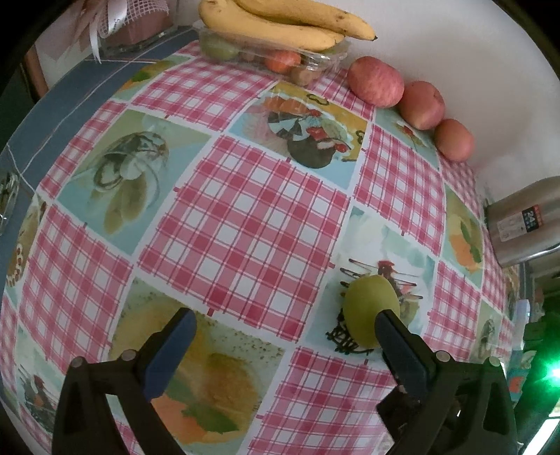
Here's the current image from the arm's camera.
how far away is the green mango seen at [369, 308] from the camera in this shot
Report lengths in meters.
around 0.118 meters
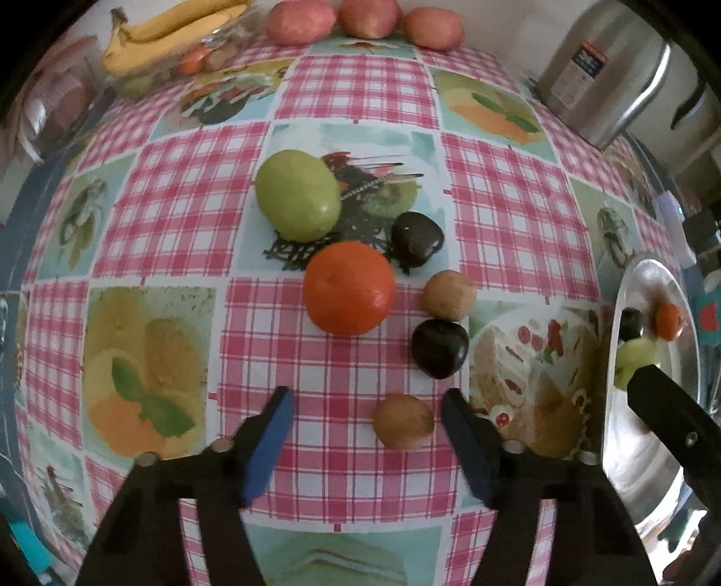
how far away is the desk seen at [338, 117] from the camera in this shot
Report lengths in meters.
around 0.158 meters
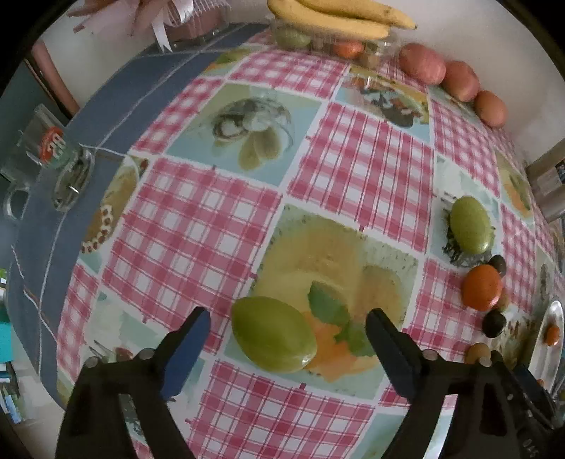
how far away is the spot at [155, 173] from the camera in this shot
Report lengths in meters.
around 0.155 meters
